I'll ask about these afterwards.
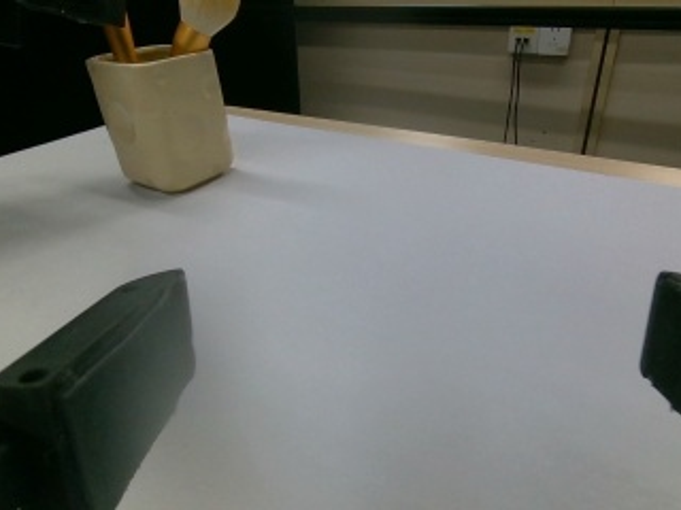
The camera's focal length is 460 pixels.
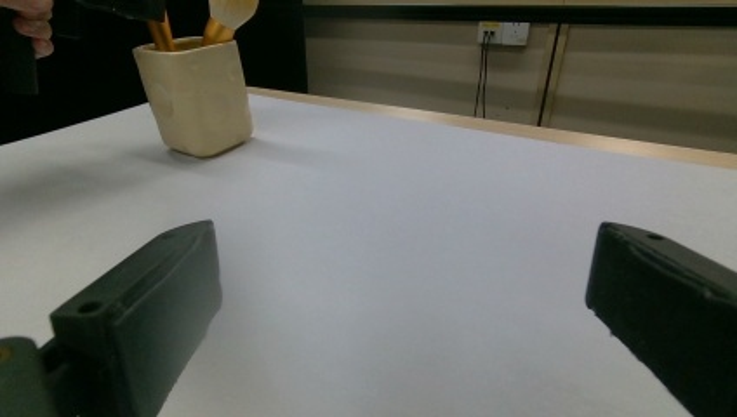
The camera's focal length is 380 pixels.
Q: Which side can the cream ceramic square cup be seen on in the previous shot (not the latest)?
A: left
